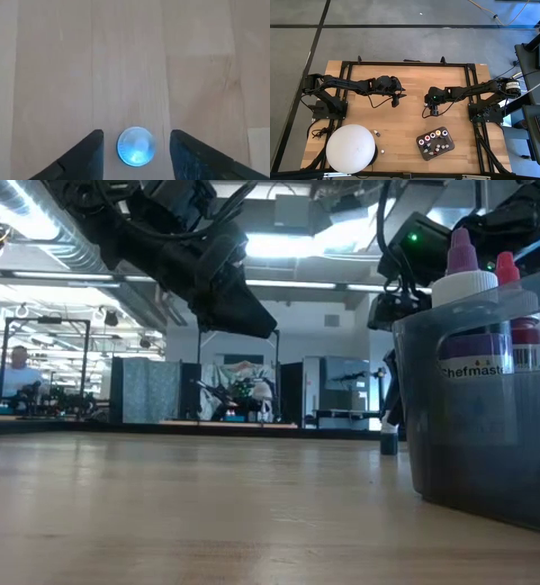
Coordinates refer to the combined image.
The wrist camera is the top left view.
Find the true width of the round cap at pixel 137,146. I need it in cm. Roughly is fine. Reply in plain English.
To fit around the round cap at pixel 137,146, the fingers should spread 2 cm.
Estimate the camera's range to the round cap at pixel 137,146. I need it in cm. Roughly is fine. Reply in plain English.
The round cap at pixel 137,146 appears at a camera distance of 14 cm.
